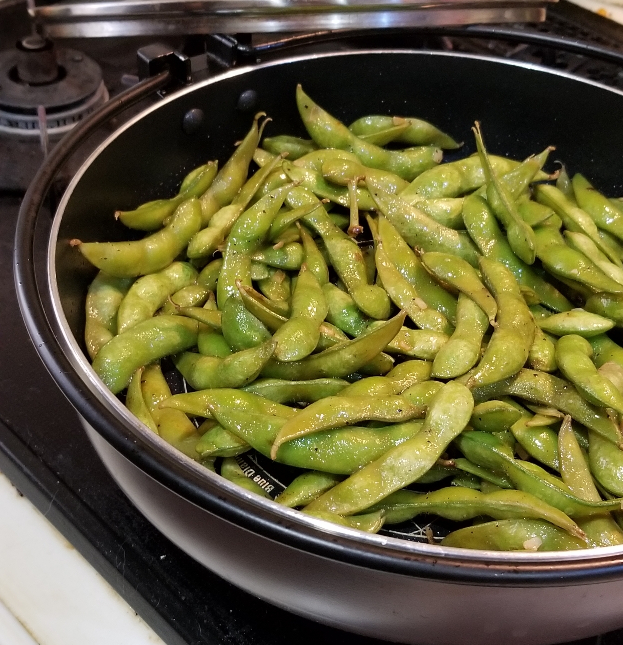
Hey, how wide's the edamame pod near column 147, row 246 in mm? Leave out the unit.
13
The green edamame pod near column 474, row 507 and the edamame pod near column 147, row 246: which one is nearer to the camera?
green edamame pod
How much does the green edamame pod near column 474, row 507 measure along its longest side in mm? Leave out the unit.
68
